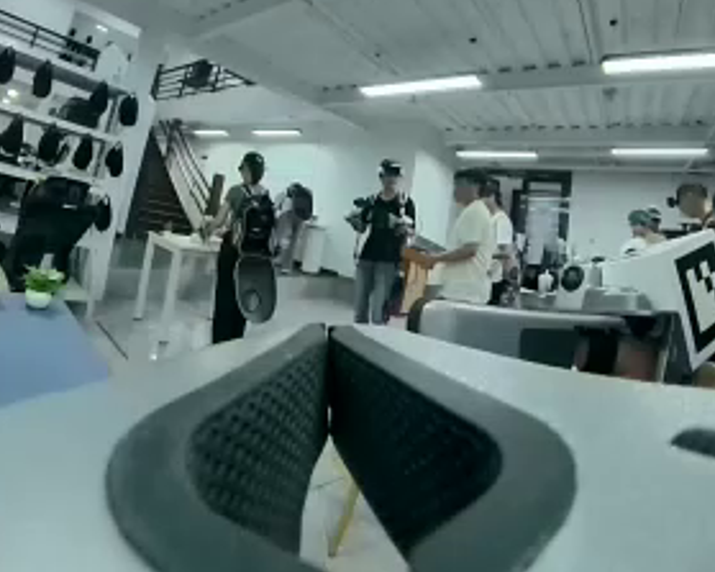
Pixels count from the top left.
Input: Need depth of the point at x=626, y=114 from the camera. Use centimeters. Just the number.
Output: 380
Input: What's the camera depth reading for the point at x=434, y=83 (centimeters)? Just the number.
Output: 293
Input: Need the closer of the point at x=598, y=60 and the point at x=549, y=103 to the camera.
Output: point at x=598, y=60
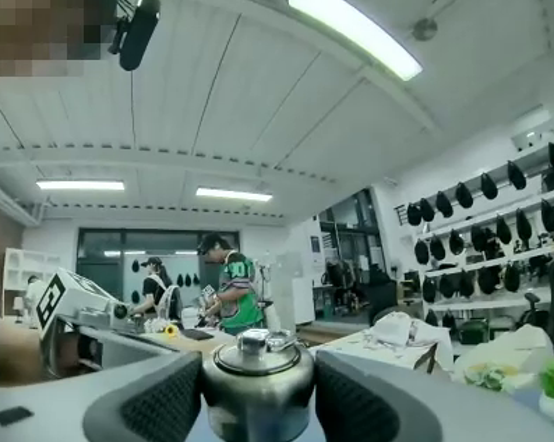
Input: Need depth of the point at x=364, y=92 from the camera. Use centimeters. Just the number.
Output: 200
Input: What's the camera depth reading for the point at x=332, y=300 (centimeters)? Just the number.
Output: 507
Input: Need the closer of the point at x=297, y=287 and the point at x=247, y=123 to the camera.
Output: point at x=247, y=123
